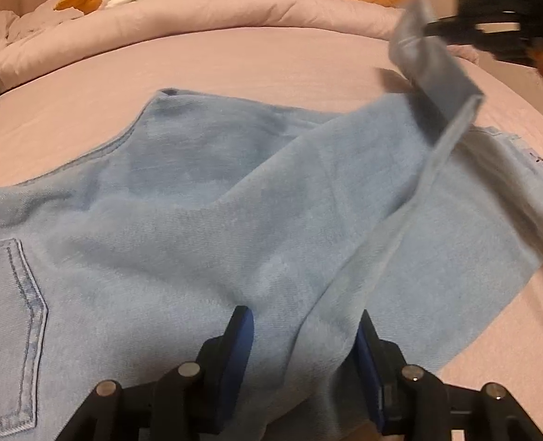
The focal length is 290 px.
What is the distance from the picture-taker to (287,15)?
17.52 inches

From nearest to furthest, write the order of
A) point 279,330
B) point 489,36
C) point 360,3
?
1. point 279,330
2. point 489,36
3. point 360,3

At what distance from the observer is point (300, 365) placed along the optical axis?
0.094m

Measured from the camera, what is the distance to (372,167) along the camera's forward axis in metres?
0.168

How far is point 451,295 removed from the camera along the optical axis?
4.78 inches

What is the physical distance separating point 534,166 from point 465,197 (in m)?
0.182

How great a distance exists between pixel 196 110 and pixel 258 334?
13.0 centimetres

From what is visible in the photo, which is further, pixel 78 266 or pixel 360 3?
pixel 360 3

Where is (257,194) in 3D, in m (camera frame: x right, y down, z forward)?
(-0.007, -0.013, 0.136)

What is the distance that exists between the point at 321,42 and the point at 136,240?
1.428 feet

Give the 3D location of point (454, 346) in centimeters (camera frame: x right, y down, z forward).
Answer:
(8.4, 5.8, 10.4)

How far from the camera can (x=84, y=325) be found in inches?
3.79

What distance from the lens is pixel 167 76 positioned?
0.277 m

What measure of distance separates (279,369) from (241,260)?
0.155 ft

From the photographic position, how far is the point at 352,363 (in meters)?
0.096

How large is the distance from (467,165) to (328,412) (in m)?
0.220

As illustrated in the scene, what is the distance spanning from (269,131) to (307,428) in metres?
0.168

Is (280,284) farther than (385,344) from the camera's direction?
Yes

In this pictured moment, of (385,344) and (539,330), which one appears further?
(539,330)

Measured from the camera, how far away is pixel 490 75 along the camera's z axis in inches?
20.81

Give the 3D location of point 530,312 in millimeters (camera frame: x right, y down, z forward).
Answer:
(157, 53, 116)

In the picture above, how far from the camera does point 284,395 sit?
89 millimetres

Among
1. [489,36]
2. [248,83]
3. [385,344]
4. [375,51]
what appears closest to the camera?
[385,344]
